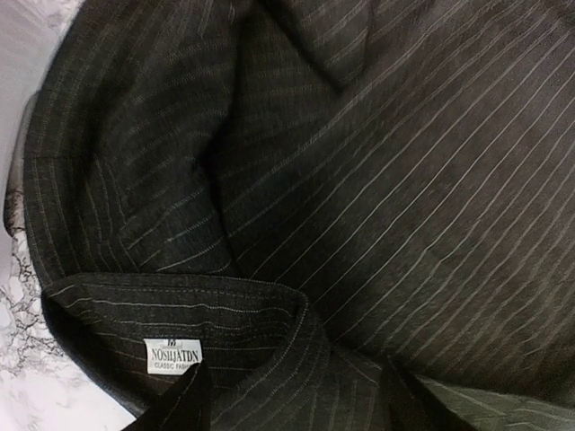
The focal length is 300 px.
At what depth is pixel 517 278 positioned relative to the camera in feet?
0.477

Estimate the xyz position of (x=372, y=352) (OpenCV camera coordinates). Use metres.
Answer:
(0.043, 0.072, 0.152)

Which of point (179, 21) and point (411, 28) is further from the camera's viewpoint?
point (411, 28)

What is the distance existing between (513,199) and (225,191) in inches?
6.43

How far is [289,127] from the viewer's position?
147mm

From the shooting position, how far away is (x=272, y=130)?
14.8 cm

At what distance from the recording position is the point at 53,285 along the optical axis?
128 mm

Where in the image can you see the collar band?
(180, 310)

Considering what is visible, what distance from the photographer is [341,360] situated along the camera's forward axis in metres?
0.150

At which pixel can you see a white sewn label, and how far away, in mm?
[173,356], 140 mm

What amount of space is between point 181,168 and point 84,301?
9.3 centimetres

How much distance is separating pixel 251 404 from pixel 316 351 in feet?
0.132

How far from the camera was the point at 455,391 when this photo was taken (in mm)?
133

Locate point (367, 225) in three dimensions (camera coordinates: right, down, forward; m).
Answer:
(0.037, 0.002, 0.147)

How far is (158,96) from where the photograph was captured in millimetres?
127

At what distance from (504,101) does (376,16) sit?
0.305 feet

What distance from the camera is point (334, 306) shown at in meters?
0.150

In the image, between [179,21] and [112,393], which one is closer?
[179,21]
